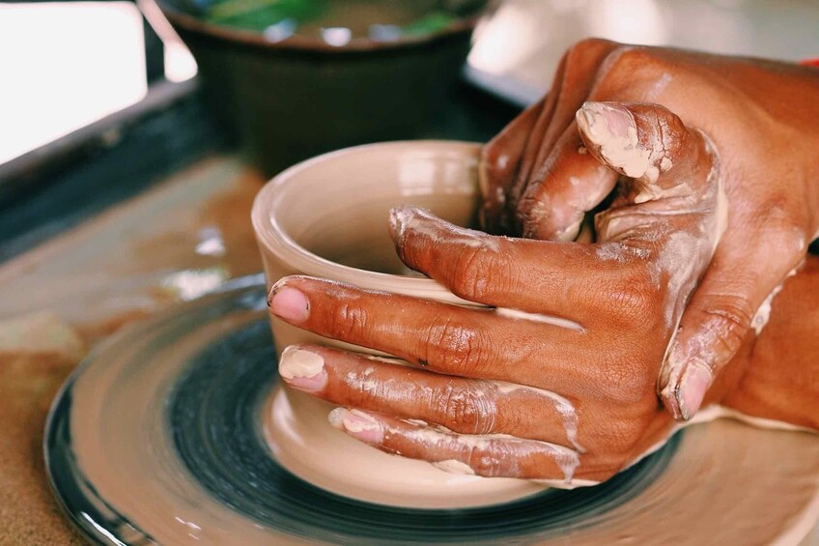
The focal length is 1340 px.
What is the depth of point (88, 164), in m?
0.600
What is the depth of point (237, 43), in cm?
60.0
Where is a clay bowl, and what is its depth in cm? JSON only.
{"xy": [364, 256], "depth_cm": 46.3}
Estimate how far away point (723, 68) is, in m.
0.420
